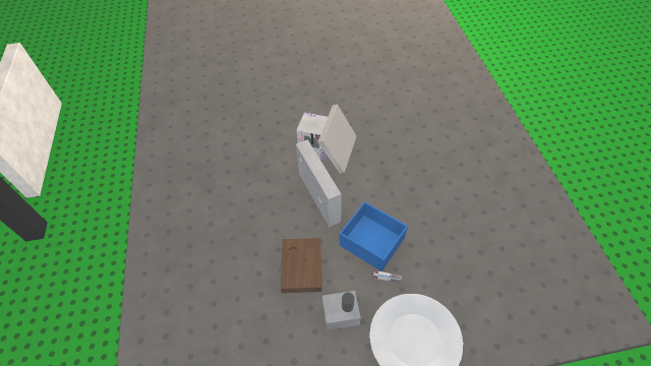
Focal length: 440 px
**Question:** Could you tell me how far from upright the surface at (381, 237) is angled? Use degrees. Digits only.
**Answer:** 90

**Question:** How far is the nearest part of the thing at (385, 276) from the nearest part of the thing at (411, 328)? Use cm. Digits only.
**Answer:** 3

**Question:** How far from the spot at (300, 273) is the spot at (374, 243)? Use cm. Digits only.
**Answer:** 21

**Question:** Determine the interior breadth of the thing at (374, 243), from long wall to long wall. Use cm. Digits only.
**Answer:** 11

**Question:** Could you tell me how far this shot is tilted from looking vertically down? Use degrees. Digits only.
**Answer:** 36

